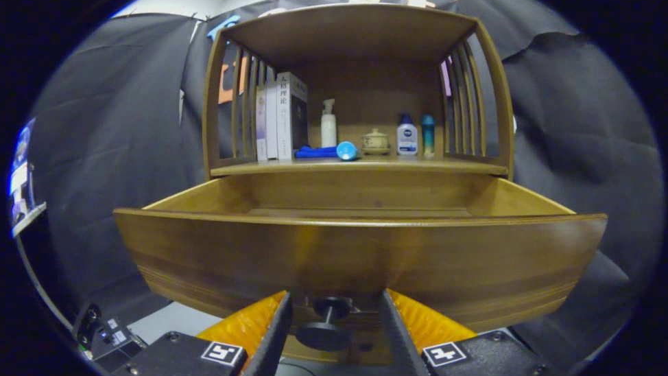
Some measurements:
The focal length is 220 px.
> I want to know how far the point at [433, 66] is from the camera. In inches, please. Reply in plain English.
About 22.0 in.
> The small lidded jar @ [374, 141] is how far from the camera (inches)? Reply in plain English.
It's roughly 22.9 in from the lens.
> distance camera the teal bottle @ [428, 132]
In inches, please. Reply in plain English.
Estimated at 23.9 in.
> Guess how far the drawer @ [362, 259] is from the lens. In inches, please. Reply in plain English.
Somewhere near 4.9 in.
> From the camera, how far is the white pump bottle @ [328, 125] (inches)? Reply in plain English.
24.5 in from the camera.
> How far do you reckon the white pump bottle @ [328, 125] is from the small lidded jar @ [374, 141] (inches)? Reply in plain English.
Around 5.7 in, point to point.
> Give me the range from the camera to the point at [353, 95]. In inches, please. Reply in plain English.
The point at [353, 95] sits about 24.9 in away.
